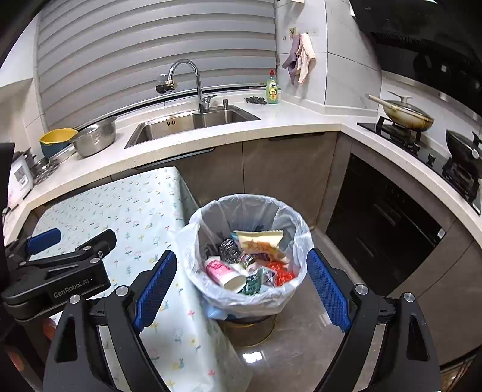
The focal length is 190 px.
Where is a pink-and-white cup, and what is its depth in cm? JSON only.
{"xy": [223, 271], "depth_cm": 37.2}
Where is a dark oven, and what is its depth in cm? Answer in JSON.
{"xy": [386, 223], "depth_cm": 65.7}
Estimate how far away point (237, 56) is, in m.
0.923
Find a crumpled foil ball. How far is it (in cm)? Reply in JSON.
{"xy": [229, 249], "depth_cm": 49.4}
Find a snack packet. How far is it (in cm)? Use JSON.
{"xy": [259, 241], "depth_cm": 39.2}
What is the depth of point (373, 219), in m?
0.735
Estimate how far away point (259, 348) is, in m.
0.715
